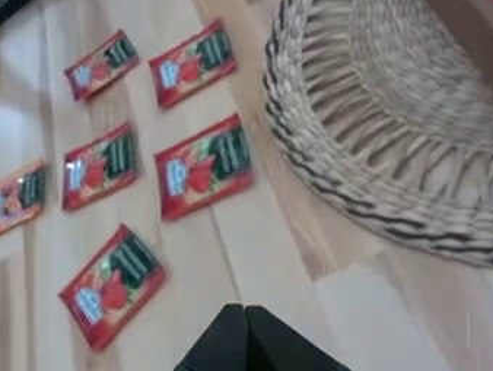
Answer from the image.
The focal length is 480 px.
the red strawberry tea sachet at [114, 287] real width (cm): 7.4
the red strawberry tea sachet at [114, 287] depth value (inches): 13.3
